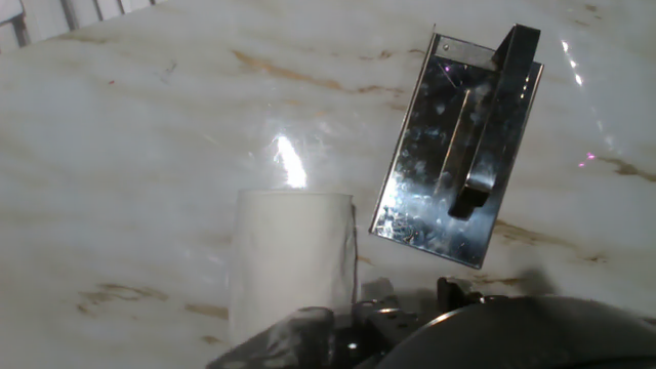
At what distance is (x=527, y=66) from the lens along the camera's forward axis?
31.5 cm

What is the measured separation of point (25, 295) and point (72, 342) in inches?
2.16

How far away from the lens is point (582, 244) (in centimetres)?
39.1

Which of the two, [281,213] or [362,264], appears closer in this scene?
[281,213]

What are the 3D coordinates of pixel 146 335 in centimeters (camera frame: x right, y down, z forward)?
(-15.4, 12.1, 38.0)

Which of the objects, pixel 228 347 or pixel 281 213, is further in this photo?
pixel 228 347

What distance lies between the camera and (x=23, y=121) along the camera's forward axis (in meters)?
0.39

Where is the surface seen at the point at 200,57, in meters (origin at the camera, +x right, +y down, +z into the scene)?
(-0.115, -0.111, 0.397)

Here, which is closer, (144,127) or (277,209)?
(277,209)

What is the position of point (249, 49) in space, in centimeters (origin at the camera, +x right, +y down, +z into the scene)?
(-7.3, -11.8, 39.9)

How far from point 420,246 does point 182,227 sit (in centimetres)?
19.9

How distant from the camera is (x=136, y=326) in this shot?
14.99 inches

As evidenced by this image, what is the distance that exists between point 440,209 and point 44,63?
357 millimetres

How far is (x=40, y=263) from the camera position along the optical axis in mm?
382

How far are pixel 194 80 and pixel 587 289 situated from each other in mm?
375

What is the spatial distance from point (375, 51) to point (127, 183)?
23.7cm

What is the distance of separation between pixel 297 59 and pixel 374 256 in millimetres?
180

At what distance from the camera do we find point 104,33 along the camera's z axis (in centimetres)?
39.7

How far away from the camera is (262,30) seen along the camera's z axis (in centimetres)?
40.0

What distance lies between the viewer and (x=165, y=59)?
39.7cm

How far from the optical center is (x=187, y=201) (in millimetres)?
388
